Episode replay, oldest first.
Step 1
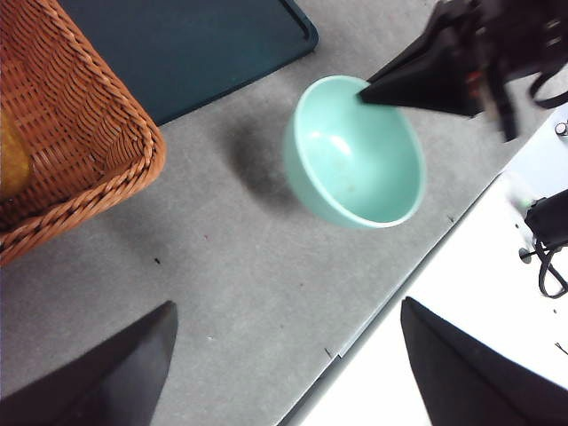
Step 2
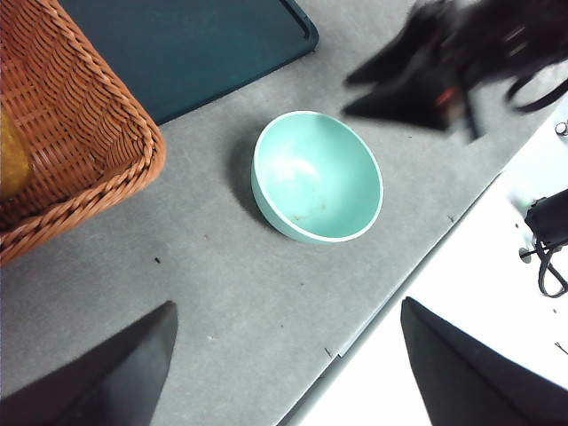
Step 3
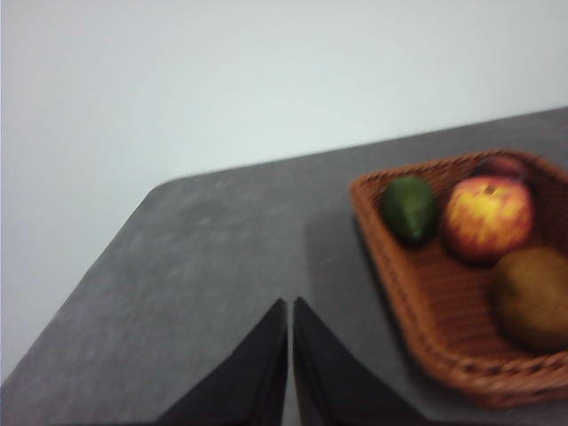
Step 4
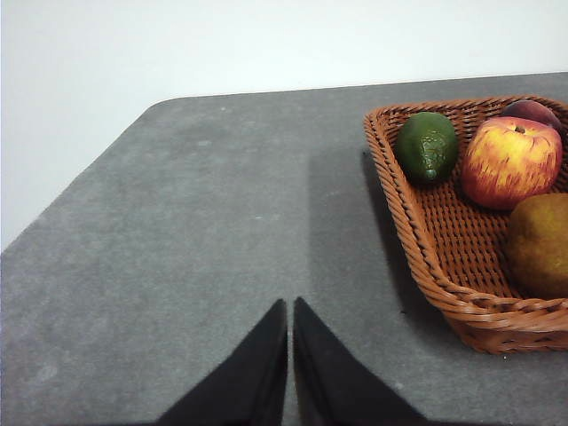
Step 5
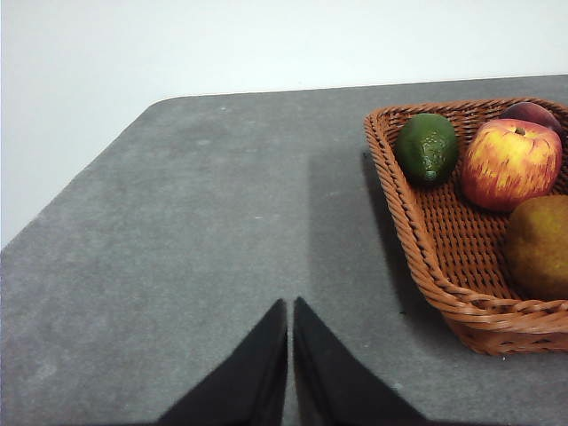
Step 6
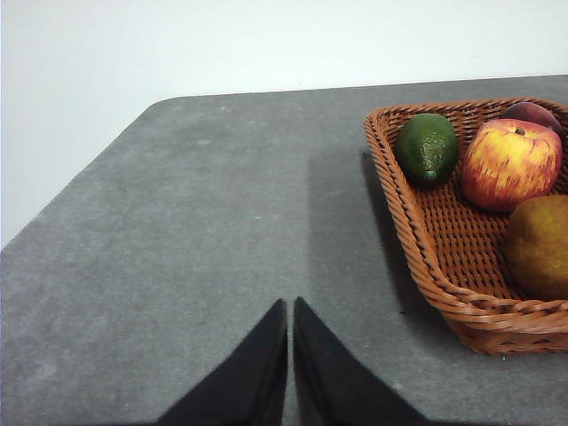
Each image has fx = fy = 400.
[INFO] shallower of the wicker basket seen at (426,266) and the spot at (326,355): spot at (326,355)
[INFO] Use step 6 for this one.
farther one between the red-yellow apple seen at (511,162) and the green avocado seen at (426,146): green avocado
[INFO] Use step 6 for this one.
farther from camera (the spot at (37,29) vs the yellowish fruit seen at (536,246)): spot at (37,29)
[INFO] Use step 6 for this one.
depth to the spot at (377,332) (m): 0.26
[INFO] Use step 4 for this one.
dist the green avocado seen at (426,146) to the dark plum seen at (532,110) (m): 0.10
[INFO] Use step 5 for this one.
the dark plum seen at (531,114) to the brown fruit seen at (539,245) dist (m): 0.17
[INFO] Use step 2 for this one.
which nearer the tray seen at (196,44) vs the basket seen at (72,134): basket
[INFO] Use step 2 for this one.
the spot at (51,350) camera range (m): 0.26
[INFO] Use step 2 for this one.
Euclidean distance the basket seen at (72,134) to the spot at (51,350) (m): 0.16
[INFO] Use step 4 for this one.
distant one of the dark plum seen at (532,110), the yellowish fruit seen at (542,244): dark plum
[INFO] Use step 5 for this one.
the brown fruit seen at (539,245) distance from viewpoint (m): 0.24
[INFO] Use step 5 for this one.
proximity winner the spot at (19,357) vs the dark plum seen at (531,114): spot at (19,357)
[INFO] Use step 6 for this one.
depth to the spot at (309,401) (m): 0.09
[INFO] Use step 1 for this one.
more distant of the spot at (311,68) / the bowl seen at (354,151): spot at (311,68)
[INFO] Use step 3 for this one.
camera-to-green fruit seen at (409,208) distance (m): 0.38
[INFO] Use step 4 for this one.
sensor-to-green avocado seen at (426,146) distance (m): 0.35
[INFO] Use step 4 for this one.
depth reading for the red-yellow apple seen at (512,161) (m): 0.30
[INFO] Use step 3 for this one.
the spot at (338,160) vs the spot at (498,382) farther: spot at (338,160)
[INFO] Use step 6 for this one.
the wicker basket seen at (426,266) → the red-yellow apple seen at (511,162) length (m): 0.14
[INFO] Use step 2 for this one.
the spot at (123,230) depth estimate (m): 0.31
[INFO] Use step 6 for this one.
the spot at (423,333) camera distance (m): 0.25
